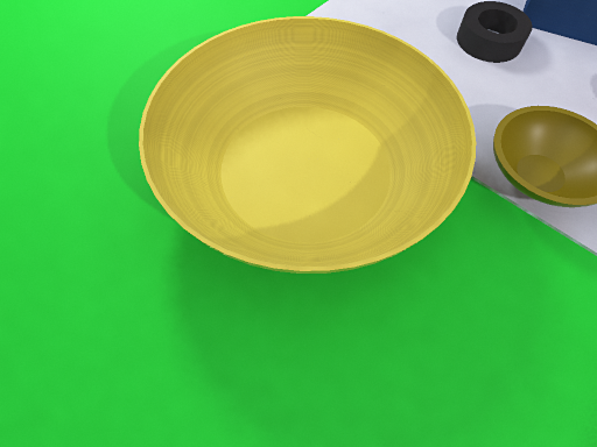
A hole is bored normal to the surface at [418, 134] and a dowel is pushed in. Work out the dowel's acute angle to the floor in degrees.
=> 45 degrees
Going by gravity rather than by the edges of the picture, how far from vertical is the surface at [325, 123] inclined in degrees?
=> 90 degrees
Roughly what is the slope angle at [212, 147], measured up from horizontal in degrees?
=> 40 degrees
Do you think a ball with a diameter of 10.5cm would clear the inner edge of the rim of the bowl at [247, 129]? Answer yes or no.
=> Yes
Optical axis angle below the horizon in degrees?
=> 60 degrees
